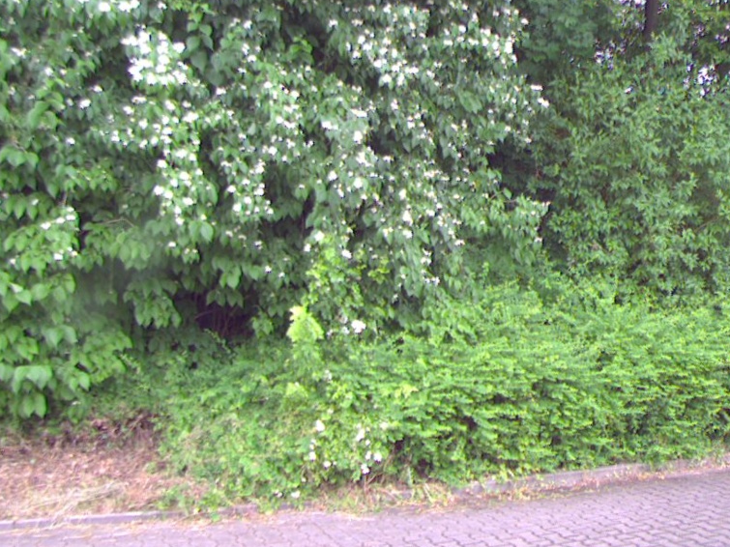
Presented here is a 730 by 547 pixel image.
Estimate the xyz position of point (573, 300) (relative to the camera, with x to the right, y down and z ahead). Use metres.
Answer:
(1.99, 0.24, 8.99)

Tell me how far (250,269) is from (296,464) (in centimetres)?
140

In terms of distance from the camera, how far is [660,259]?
29.2 ft

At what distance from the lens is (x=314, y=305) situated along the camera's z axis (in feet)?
23.1

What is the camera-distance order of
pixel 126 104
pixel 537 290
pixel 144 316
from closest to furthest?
pixel 126 104, pixel 144 316, pixel 537 290

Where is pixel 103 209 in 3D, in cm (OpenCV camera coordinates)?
(-183, -43, 690)

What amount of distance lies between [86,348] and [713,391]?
5153 mm

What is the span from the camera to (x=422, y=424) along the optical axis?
6987mm

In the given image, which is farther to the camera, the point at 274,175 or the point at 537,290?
the point at 537,290

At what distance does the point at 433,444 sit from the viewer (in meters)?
6.96

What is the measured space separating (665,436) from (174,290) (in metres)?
4.29

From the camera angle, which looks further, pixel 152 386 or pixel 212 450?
pixel 152 386

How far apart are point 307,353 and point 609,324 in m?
2.91

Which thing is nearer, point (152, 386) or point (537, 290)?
point (152, 386)

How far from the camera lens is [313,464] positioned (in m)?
6.68

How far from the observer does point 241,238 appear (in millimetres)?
6944

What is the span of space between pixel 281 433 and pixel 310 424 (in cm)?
22

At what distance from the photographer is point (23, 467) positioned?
657 centimetres

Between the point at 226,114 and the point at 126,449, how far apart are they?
2.40 m

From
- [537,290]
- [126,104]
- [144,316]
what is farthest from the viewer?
[537,290]

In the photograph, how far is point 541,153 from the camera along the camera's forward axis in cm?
980

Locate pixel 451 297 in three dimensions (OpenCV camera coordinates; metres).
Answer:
(0.72, 0.19, 7.89)

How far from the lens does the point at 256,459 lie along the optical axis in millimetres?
6589
